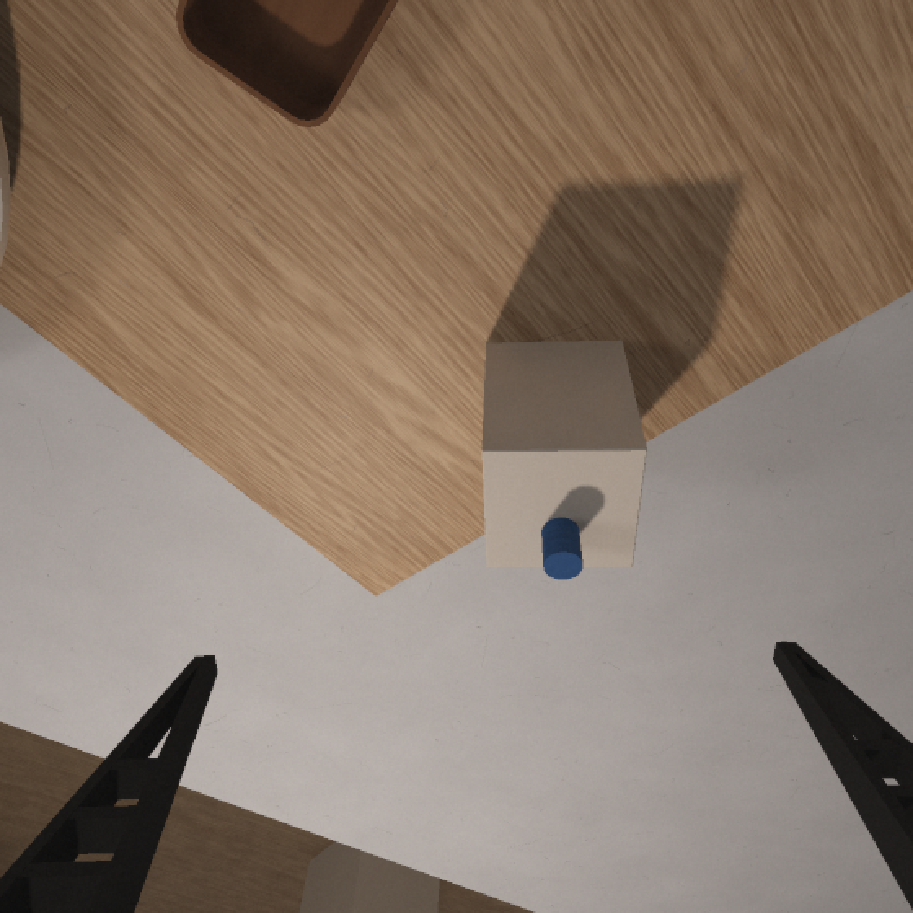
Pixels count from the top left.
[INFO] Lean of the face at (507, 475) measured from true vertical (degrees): 90°
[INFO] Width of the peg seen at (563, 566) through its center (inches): 0.6 inches
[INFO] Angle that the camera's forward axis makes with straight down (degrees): 38°
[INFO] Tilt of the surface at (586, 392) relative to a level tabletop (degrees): 90°
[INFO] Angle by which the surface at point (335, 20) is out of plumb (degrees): 90°
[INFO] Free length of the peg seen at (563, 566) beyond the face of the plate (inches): 0.7 inches
